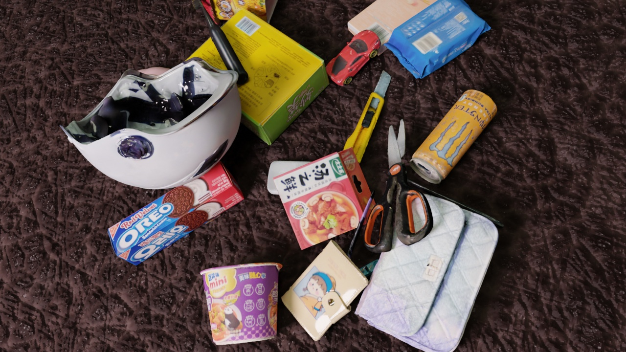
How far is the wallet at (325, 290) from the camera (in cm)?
61.4
